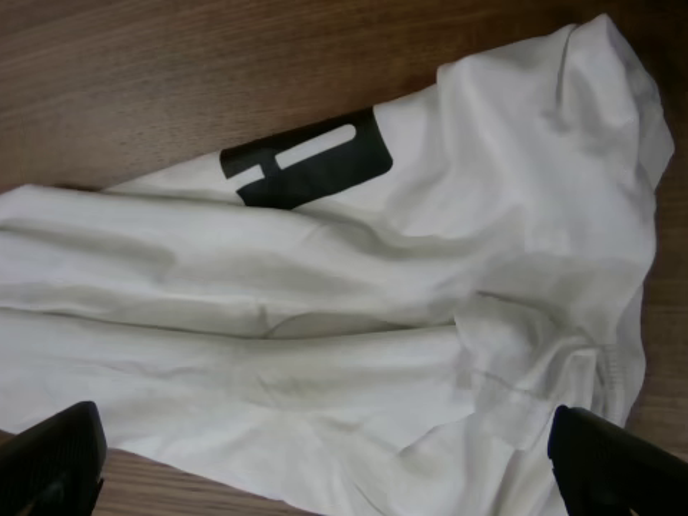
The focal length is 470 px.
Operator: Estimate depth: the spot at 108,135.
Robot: 26.9 cm.
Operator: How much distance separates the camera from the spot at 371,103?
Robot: 22.4 cm.
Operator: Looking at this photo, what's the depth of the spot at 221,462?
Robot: 28.1 cm.
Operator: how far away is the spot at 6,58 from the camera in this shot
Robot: 27.8 cm.
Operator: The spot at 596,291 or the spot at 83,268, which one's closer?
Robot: The spot at 596,291.
